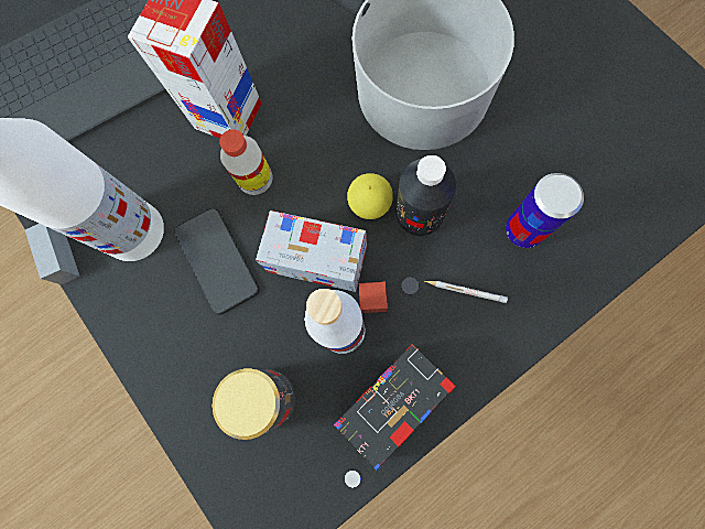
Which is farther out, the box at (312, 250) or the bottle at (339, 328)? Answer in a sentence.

Of the two, the box at (312, 250) and the bottle at (339, 328), the farther is the box.

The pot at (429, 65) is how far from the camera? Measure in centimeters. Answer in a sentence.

The pot at (429, 65) has a depth from the camera of 72.5 cm.

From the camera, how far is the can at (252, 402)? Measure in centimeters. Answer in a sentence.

The range from the camera to the can at (252, 402) is 52.6 cm.

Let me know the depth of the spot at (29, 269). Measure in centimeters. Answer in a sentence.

The spot at (29, 269) appears at a camera distance of 147.7 cm.

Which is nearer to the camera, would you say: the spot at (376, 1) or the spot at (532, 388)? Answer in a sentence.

Between the spot at (376, 1) and the spot at (532, 388), the one that comes first in depth is the spot at (376, 1).

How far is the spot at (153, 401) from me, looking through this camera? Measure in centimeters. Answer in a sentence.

The range from the camera to the spot at (153, 401) is 64.0 cm.

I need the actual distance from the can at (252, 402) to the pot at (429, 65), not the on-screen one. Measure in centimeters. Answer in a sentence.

Between the can at (252, 402) and the pot at (429, 65), the distance is 53.3 cm.

